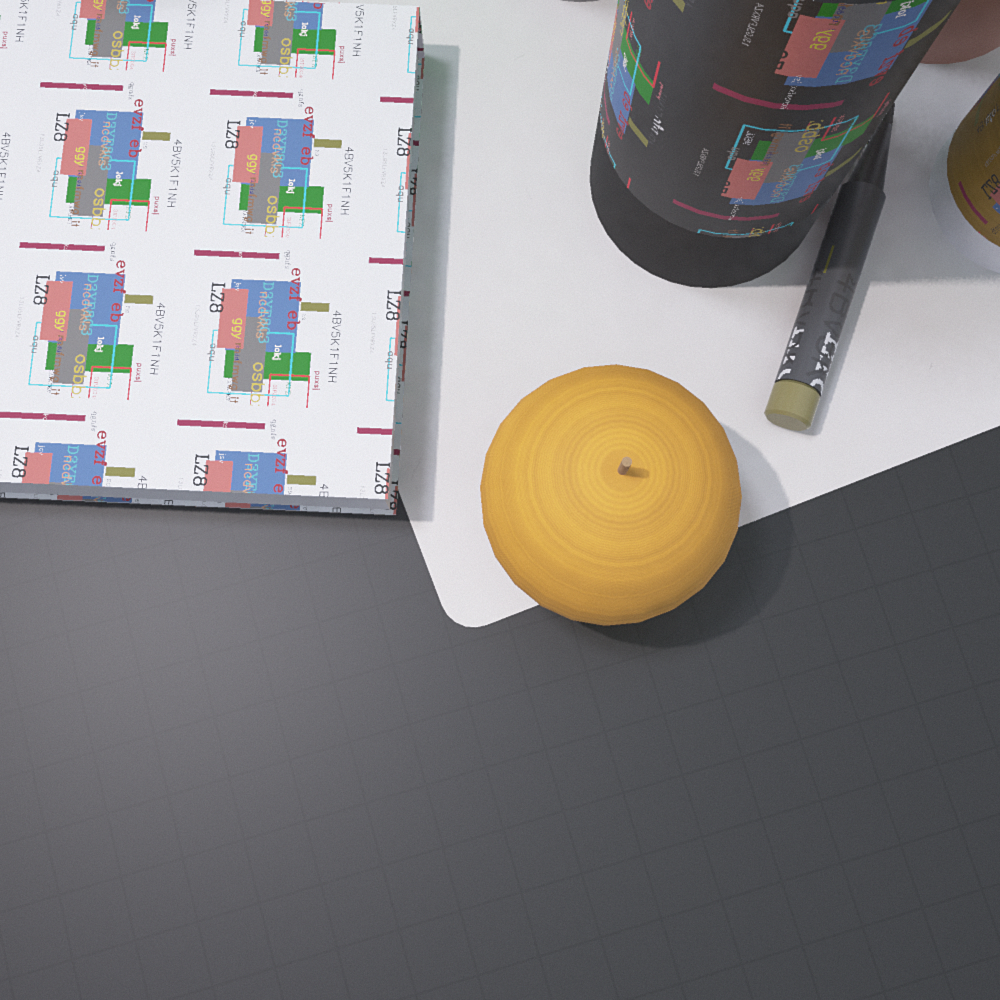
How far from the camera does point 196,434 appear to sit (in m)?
0.328

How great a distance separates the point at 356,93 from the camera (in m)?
0.348

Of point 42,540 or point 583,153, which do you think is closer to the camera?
point 42,540

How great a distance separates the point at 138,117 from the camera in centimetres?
34.6

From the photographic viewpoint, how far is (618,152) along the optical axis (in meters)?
0.320

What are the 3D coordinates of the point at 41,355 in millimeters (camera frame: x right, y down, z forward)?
(-134, -42, 332)

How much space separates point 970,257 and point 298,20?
226mm

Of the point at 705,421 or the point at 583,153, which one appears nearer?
the point at 705,421

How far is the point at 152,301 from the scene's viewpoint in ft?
1.100

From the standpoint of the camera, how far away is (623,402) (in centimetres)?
29.3

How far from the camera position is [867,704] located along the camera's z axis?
342 mm

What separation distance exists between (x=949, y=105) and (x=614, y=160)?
131 millimetres

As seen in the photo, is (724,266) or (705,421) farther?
(724,266)

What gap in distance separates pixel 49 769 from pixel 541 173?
24.1cm

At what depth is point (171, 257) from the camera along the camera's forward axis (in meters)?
0.338

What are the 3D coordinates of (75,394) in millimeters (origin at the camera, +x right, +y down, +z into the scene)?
(-123, -31, 330)

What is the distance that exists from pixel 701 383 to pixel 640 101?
0.332 ft

